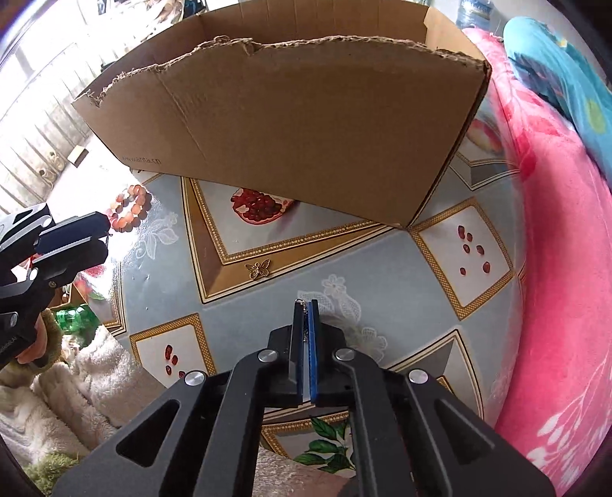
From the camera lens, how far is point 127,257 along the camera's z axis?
155mm

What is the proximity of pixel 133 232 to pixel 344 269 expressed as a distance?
175 mm

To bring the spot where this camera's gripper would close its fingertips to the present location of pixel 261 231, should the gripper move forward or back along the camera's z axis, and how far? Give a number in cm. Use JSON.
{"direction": "forward", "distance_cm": 2.1}

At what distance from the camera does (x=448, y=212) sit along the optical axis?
13.9cm

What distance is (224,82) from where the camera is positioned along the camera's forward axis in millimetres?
76

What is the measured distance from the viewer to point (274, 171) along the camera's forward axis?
0.131m

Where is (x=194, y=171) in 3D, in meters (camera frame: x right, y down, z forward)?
(-0.084, -0.064, 0.162)

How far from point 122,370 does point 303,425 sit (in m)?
0.139

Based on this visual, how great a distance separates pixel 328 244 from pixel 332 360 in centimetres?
7.7

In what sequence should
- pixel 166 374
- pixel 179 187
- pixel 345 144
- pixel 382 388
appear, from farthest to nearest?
1. pixel 179 187
2. pixel 166 374
3. pixel 345 144
4. pixel 382 388

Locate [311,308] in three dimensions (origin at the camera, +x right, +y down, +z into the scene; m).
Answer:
(0.004, 0.027, 0.113)

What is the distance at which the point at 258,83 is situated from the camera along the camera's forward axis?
2.92 inches

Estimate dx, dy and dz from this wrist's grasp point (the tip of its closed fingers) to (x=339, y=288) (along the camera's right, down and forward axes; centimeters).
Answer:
(2.0, -1.6, 0.2)

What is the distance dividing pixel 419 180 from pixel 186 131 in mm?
132

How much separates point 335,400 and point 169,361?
0.114 metres

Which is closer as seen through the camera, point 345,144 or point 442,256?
point 345,144

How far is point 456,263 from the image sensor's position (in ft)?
0.410

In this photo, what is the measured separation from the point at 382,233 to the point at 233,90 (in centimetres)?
11.5

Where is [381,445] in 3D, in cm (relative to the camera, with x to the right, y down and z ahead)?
(1.9, 4.6, 4.0)

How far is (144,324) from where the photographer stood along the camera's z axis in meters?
0.133

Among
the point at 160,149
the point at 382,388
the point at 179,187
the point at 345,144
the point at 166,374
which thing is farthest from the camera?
the point at 179,187

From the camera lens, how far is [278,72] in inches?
2.64

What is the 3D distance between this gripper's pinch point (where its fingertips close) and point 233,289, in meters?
0.046

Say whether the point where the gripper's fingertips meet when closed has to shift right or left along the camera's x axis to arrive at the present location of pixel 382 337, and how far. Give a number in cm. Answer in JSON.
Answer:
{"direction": "right", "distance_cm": 4.2}

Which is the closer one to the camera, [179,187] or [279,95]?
[279,95]

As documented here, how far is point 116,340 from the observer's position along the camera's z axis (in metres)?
0.130

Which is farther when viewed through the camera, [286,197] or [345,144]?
[286,197]
